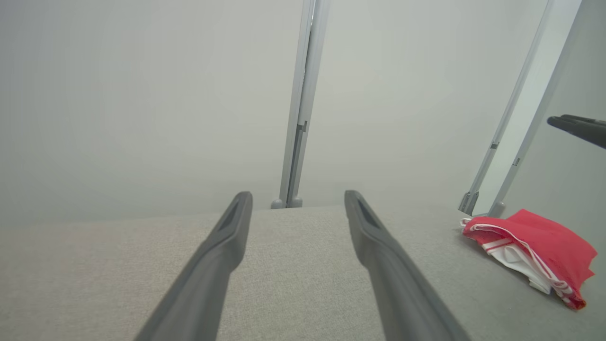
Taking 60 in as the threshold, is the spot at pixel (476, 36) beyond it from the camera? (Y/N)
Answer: N
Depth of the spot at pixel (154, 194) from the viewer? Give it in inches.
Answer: 23.0 in
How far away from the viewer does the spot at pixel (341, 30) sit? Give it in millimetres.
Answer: 617 mm
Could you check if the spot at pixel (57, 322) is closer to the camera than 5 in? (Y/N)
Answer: N
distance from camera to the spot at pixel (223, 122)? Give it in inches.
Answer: 23.2 in
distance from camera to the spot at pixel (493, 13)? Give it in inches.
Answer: 30.2 in
